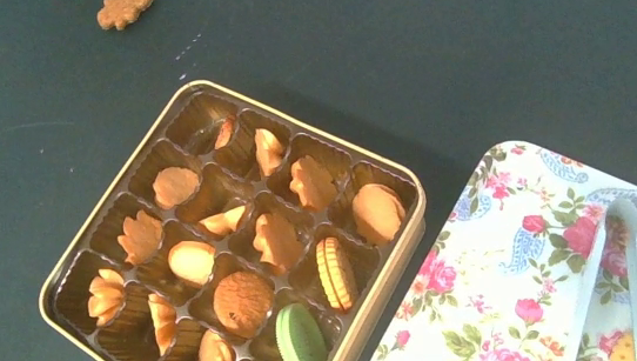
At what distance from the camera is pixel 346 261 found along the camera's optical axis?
0.294 m

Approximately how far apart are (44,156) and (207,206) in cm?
18.1

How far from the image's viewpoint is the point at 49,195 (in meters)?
0.401

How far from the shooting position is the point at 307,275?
11.72 inches

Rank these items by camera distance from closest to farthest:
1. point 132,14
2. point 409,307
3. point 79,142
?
point 409,307, point 79,142, point 132,14

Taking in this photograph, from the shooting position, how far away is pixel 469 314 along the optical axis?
30.5cm

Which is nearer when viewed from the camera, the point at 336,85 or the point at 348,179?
the point at 348,179

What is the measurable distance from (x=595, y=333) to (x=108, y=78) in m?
0.408

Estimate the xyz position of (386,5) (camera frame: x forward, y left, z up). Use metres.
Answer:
(0.406, -0.054, 0.139)

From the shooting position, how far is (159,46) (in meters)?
0.438

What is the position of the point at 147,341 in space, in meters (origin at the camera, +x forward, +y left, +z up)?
(0.319, 0.108, -0.102)

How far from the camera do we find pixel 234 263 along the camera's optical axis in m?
0.305

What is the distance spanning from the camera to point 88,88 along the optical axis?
0.435 m

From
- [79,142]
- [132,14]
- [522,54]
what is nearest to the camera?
[522,54]

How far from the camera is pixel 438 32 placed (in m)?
0.387

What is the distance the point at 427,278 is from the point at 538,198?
0.088 m

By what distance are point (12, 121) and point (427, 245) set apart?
36.7 cm

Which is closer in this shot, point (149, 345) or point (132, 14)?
point (149, 345)

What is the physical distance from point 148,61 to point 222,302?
236 mm

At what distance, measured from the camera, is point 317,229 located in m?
0.295

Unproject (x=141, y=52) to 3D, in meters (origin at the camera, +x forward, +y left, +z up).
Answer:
(0.439, 0.153, 0.111)

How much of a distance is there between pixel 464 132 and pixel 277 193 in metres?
0.136

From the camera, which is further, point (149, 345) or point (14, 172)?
point (14, 172)
